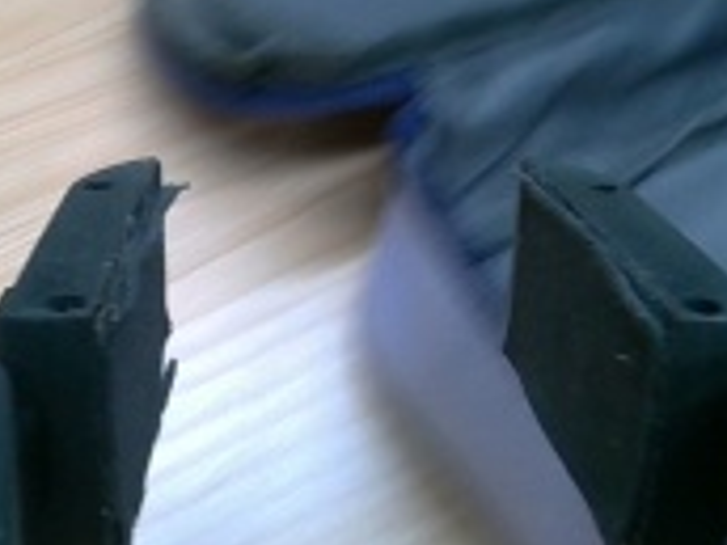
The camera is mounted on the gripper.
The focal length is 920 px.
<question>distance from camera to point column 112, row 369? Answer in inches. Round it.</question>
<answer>The depth is 3 inches.</answer>
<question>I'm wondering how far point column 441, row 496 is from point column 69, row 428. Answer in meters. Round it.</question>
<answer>Looks like 0.10 meters.</answer>
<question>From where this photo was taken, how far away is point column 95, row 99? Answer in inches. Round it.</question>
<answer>9 inches.</answer>
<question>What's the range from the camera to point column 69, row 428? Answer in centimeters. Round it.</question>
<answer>Roughly 8 centimeters from the viewpoint.</answer>
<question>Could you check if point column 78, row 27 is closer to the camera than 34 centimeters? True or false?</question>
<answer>true</answer>
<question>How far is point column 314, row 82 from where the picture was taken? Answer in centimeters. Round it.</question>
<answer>Looks like 18 centimeters.</answer>
